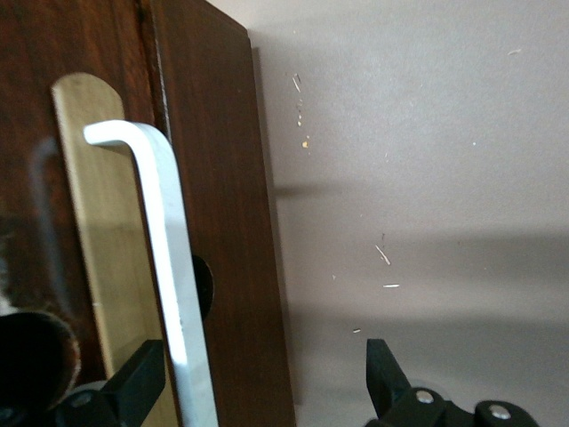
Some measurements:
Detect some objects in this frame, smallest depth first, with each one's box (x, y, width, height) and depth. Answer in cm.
1. silver metal handle: [84, 120, 134, 307]; 12.4 cm
2. dark brown wooden cabinet: [0, 0, 294, 426]; 18.5 cm

